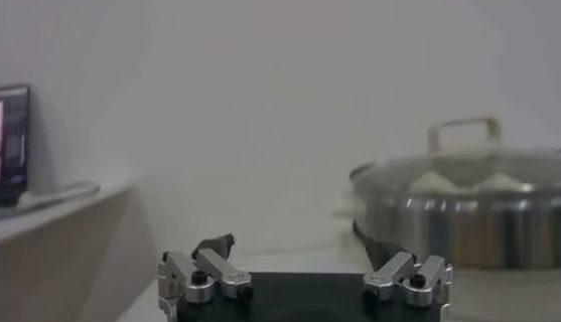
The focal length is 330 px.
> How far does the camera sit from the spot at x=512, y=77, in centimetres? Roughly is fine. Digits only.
69
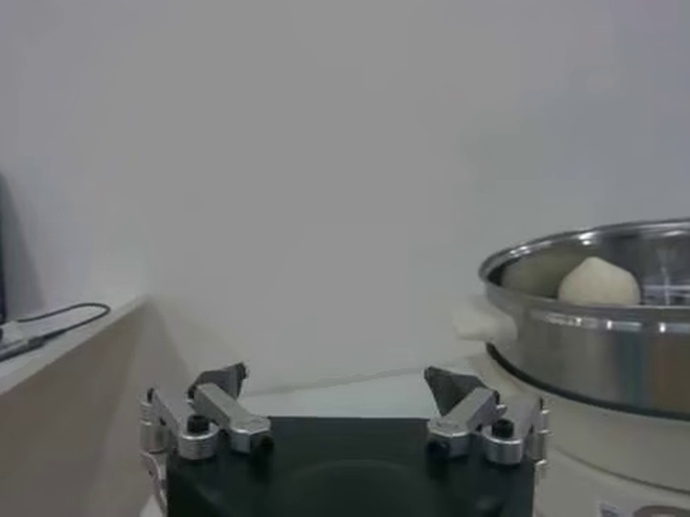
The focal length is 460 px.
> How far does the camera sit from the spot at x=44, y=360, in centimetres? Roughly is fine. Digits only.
50
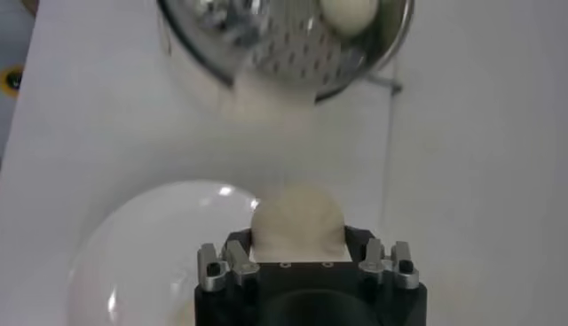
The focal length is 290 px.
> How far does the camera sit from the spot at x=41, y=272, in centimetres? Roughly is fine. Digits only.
36
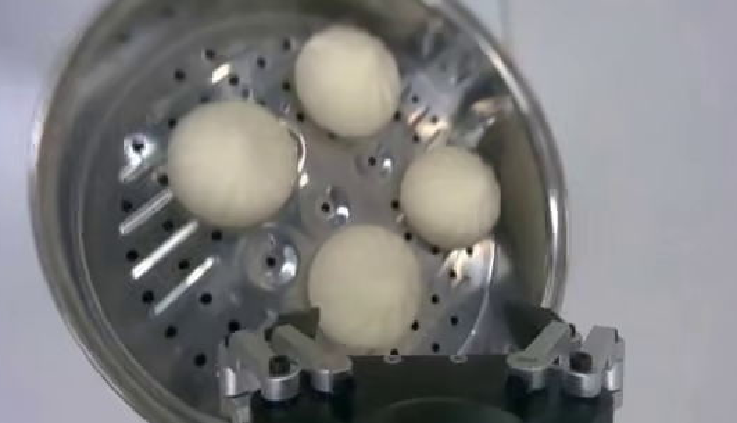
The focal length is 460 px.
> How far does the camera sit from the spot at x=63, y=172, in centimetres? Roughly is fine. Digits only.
22
